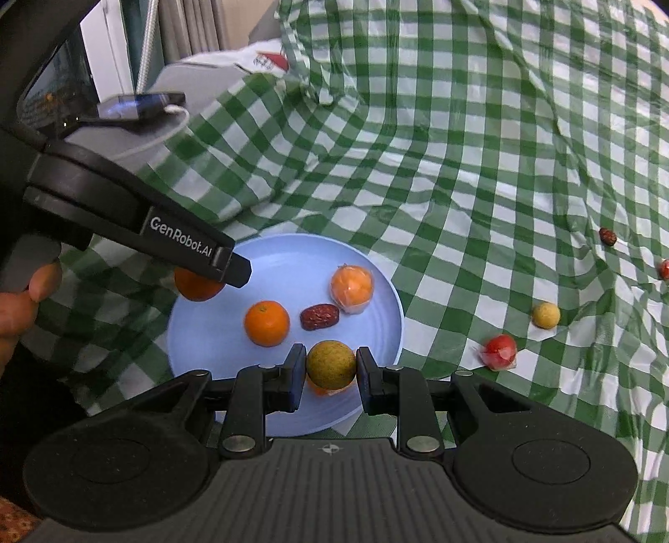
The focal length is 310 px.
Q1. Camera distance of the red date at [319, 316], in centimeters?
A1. 25.9 cm

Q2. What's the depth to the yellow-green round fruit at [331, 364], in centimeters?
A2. 12.3 cm

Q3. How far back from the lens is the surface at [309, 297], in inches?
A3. 11.3 in

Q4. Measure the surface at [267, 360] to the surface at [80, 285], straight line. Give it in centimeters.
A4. 17.2 cm

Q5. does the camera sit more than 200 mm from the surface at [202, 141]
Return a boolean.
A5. true

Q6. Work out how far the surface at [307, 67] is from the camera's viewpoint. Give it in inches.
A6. 16.6 in

